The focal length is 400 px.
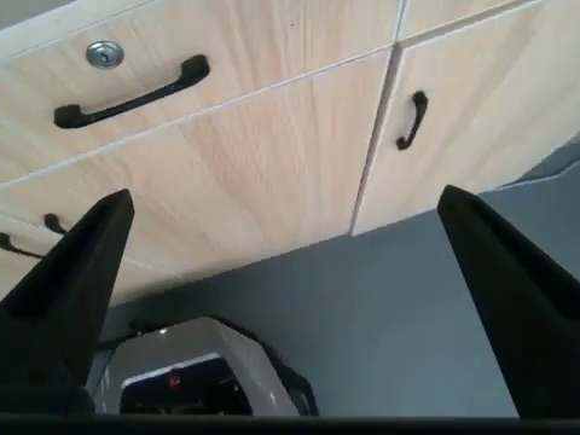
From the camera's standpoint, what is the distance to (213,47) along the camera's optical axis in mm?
289

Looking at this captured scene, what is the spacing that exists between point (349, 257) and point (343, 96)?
2.457 feet

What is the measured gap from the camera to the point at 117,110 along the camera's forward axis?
0.969 feet

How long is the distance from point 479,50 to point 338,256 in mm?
751

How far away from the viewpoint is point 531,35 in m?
0.44

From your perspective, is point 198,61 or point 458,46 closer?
point 198,61

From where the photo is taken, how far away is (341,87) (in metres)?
0.41

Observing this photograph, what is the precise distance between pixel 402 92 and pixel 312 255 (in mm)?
717

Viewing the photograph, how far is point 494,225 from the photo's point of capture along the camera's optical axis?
10.5 cm

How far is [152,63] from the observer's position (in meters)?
0.28

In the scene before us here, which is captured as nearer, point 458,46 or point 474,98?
point 458,46

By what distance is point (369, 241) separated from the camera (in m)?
1.13

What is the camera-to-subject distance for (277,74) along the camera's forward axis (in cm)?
34.6

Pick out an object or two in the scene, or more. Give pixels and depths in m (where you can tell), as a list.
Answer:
- door handle (418, 117)
- round lock (102, 53): 0.256 m

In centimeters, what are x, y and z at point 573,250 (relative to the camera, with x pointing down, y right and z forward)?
(9.0, 76.0, 111.9)

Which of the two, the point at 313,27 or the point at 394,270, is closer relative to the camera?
the point at 313,27

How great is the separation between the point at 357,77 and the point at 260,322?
0.82 meters

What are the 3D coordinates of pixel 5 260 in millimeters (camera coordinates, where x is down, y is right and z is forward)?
(61, -402, 524)
